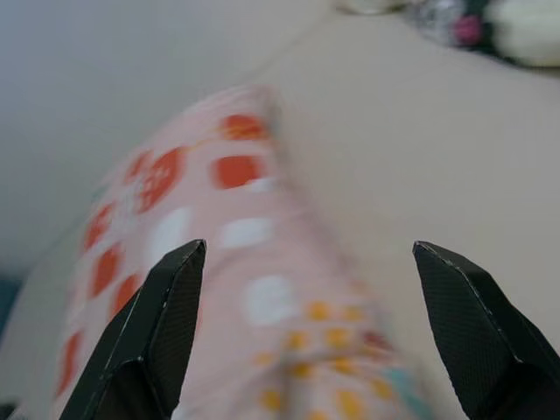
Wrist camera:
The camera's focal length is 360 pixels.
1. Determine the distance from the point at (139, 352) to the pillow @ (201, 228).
That's roughly 29.3 centimeters.
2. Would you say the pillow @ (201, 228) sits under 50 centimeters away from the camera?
Yes
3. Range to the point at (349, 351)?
Roughly 24.9 centimeters.
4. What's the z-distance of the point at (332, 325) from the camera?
26.1 centimeters or so.
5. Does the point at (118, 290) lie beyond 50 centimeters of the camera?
No
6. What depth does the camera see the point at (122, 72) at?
Around 83.2 centimeters.
